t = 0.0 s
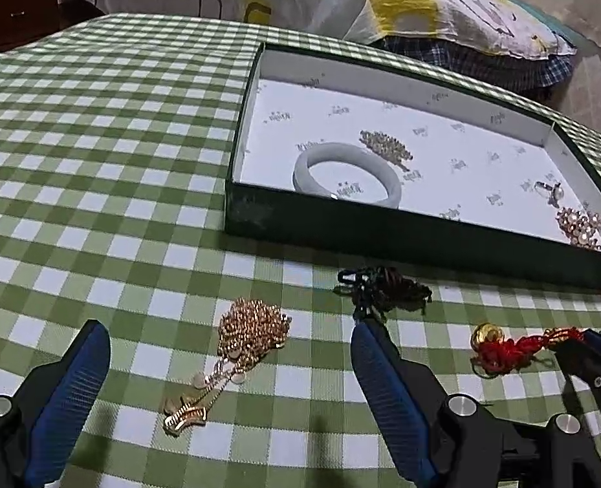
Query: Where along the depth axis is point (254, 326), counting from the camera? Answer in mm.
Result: 166 millimetres
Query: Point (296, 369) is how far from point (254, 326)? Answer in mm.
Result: 26 millimetres
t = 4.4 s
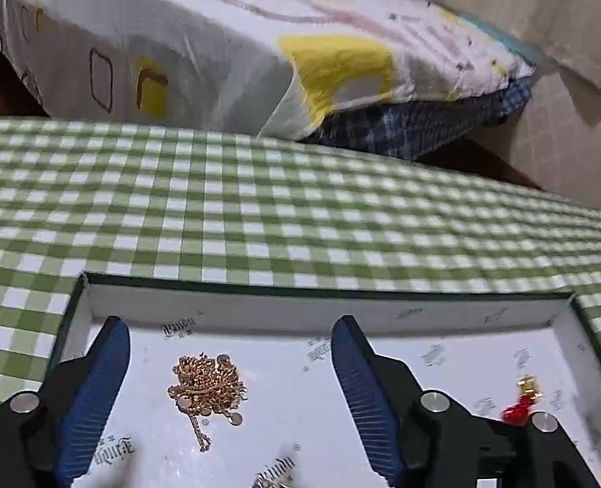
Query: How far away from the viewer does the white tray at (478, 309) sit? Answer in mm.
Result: 235 millimetres
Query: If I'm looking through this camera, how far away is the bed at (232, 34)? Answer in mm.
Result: 406 millimetres
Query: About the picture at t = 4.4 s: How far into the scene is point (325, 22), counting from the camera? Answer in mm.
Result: 531 millimetres
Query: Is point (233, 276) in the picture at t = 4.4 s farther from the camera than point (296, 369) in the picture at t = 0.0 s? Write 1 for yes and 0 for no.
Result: 1
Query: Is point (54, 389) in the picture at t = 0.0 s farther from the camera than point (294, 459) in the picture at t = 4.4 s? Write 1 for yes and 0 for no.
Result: 0
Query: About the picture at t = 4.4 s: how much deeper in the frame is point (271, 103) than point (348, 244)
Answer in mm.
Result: 102 millimetres
